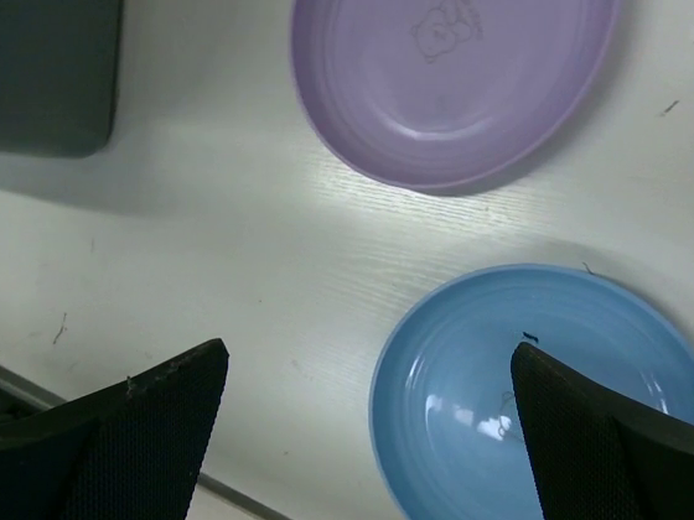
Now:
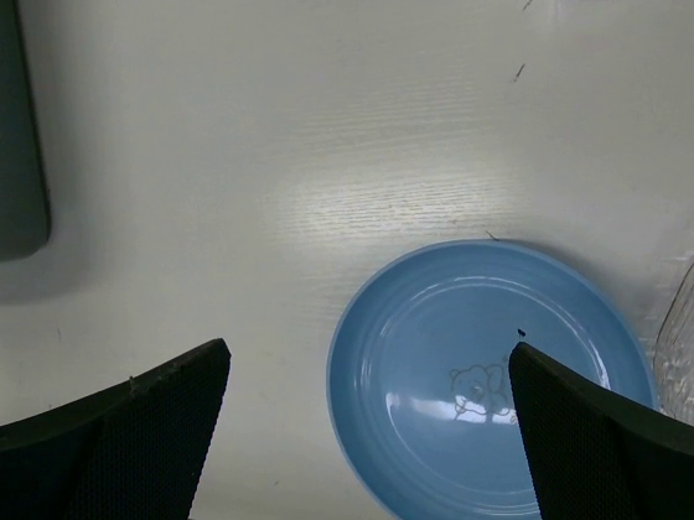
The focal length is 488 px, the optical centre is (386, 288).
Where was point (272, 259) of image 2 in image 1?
[343, 230]
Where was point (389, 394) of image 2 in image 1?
[432, 396]
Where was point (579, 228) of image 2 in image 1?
[686, 285]
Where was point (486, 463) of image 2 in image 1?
[516, 493]
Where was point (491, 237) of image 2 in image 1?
[587, 269]
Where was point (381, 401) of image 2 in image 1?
[422, 402]
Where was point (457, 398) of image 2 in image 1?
[503, 419]
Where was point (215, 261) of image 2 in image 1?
[280, 216]
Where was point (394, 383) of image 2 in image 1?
[441, 387]
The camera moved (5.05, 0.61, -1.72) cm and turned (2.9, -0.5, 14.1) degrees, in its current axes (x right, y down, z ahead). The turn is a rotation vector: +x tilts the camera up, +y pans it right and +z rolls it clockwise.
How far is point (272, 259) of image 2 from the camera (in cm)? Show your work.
Same point in image 1: (343, 230)
Lens distortion: small
Corrected for the turn = (343, 230) rotated by (-2.9, 0.5, -14.1) degrees = (338, 266)
Shift in x = 338 - 272 = 66 px
Pixels from centre = 338 - 386 = -48 px
Depth = (focal length * move right - pixels from centre * move ahead) / shift = (488 * 5.05 - (-48) * (-1.72)) / 66 = (2464.4 - 82.56) / 66 = 2381.84 / 66 = 36.1 cm
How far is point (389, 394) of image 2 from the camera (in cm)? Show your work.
Same point in image 1: (432, 396)
Lens distortion: small
Corrected for the turn = (432, 396) rotated by (-2.9, 0.5, -14.1) degrees = (465, 407)
Shift in x = 465 - 389 = 76 px
Pixels from centre = 465 - 386 = 79 px
Depth = (focal length * move right - pixels from centre * move ahead) / shift = (488 * 5.05 - 79 * (-1.72)) / 76 = (2464.4 - (-135.88)) / 76 = 2600.28 / 76 = 34.2 cm
